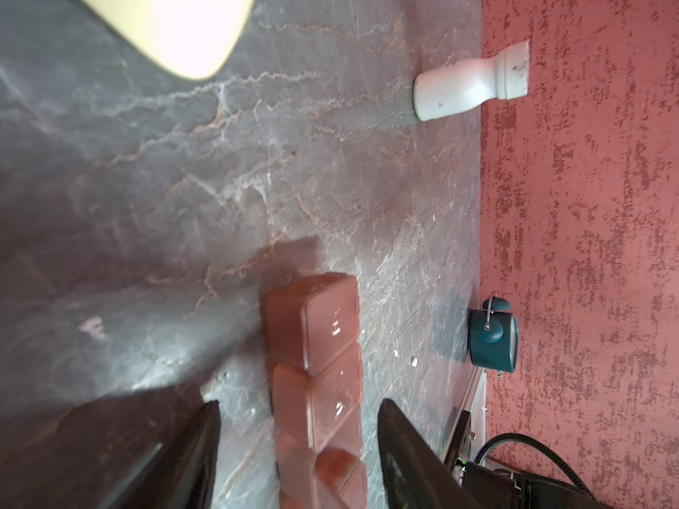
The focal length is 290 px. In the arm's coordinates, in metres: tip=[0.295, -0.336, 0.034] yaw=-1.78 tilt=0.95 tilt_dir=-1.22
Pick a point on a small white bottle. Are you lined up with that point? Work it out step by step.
Small white bottle: pixel (450, 89)
Where the gripper would land if it went straight down: (246, 395)
Gap right in the picture ≈ 0.174 m
Gap up in the picture ≈ 0.165 m
Picture right, in the arm's axes = (cos(yaw), sin(yaw)) = (cos(-1.78), sin(-1.78)) = (-0.208, -0.978)
Picture up, in the arm's axes = (-sin(yaw), cos(yaw)) = (0.978, -0.208)
Move = gap right × picture right + gap up × picture up = 0.174 × (-0.208, -0.978) + 0.165 × (0.978, -0.208) = (0.125, -0.204) m
New position = tip + move = (0.295, -0.336) + (0.125, -0.204) = (0.420, -0.540) m
Distance to move = √(0.125² + (-0.204)²) = 0.239 m
Lined up (within 0.02 m)? 0.239 ≥ 0.02, so no
